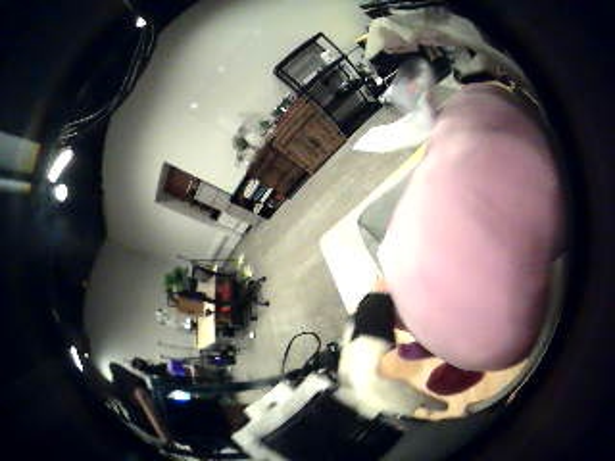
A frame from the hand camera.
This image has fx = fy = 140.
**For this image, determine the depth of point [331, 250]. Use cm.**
49.8 centimeters.

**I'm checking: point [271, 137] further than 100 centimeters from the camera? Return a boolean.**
True

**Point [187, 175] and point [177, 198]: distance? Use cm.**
65.1 centimeters.

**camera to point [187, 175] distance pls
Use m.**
2.188 meters.

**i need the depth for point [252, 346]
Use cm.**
170.6 centimeters.

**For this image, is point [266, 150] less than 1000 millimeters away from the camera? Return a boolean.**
False

